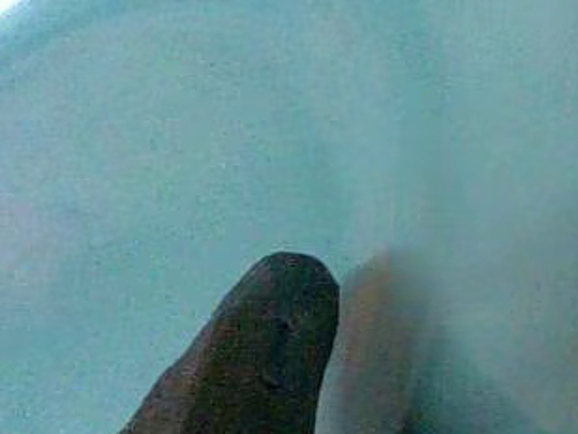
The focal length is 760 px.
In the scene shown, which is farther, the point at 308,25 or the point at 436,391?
the point at 308,25

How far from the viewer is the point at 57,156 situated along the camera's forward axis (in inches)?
6.39

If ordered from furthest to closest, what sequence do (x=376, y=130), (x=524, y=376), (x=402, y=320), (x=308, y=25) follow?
(x=308, y=25) > (x=376, y=130) > (x=402, y=320) > (x=524, y=376)

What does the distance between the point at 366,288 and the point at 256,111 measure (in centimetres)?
4.6

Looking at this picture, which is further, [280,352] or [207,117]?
[207,117]

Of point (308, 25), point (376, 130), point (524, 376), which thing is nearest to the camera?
point (524, 376)

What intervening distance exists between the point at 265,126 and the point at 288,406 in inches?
2.74

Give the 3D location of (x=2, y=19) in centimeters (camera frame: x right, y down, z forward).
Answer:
(-7.0, -4.9, 19.7)

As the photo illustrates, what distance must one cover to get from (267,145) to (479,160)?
0.156 feet

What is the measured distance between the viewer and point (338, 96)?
12.7cm

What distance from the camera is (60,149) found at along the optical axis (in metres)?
0.163

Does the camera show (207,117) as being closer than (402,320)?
No

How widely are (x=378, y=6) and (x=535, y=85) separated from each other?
4.1 cm

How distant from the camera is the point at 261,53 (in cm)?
14.4

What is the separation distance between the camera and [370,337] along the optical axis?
0.101 metres

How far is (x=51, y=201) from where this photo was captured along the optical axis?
0.155 m

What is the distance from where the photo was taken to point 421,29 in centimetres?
11.1

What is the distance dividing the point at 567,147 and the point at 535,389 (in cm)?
2.8

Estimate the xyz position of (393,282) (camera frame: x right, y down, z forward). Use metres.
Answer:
(0.014, 0.009, 0.102)

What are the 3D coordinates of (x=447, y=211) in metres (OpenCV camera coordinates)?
(0.021, -0.001, 0.097)

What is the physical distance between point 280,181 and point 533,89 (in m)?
0.049

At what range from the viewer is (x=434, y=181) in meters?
0.102

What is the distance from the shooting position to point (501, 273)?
0.083 meters
